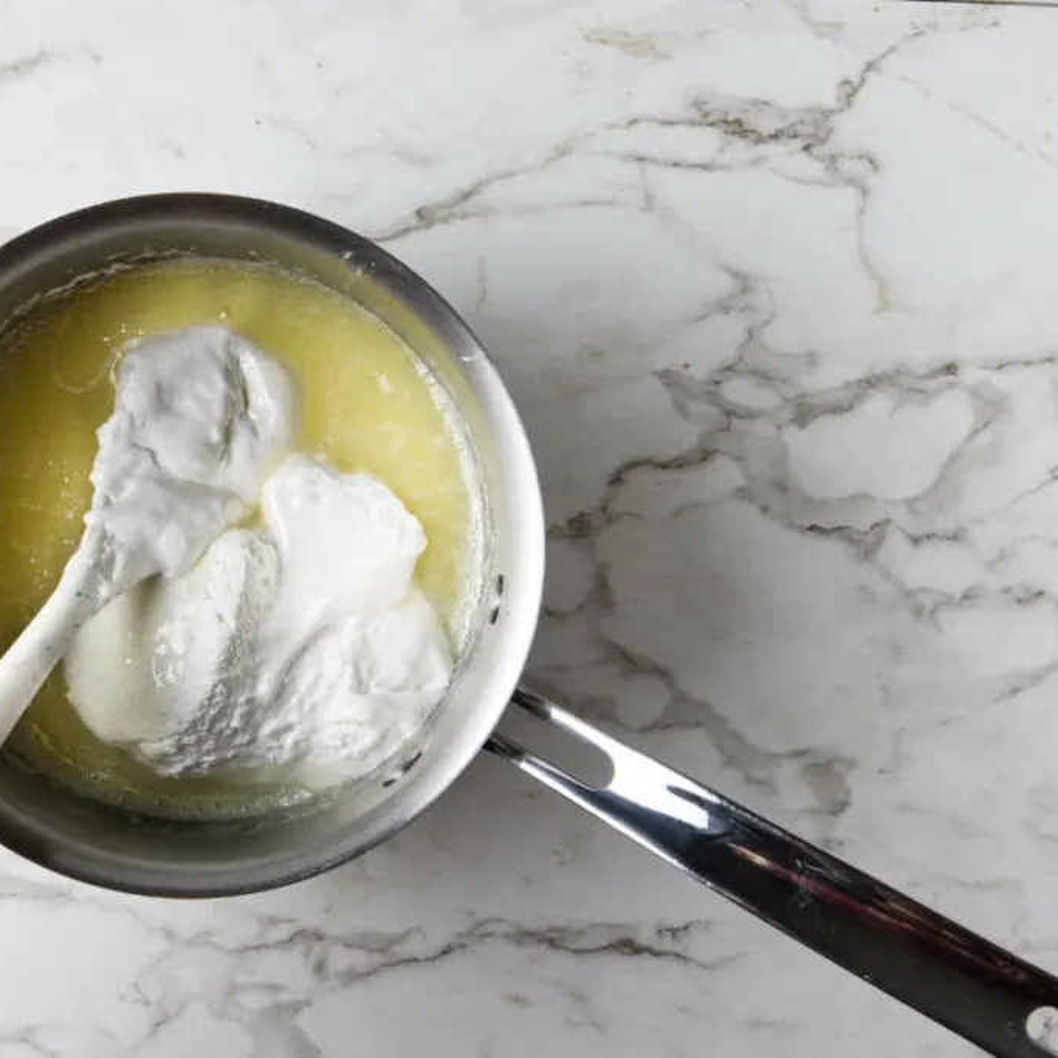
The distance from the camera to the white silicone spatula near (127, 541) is 19.9 inches.
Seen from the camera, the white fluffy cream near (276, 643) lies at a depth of 20.4 inches.
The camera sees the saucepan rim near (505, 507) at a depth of 19.4 inches.
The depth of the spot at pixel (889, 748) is 21.9 inches.
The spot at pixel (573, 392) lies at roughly 21.9 inches from the camera.
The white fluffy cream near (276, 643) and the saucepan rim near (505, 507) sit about 3.2 inches from each other.
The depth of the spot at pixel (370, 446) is 21.0 inches.
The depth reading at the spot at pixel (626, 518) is 21.9 inches.
